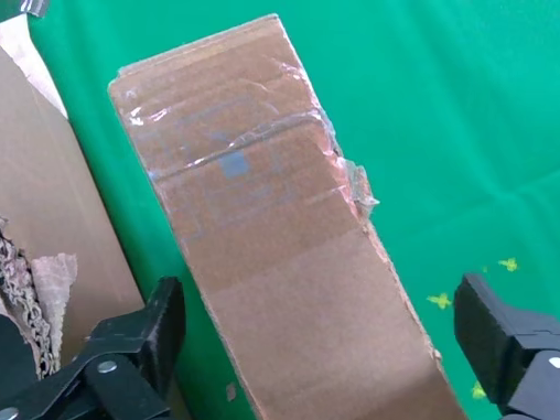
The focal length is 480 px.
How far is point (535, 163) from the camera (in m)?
0.377
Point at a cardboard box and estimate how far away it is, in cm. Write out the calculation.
Location: (259, 187)
Endpoints: (211, 316), (378, 241)
Apparent size = √((378 − 211)² + (316 − 241)²) = 183 px
True size ≈ 5.2 cm
Distance = focal length × true size ÷ apparent size = 480 × 5.2 ÷ 183 = 13.6 cm
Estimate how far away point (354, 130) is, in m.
0.383
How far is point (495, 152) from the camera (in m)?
0.378
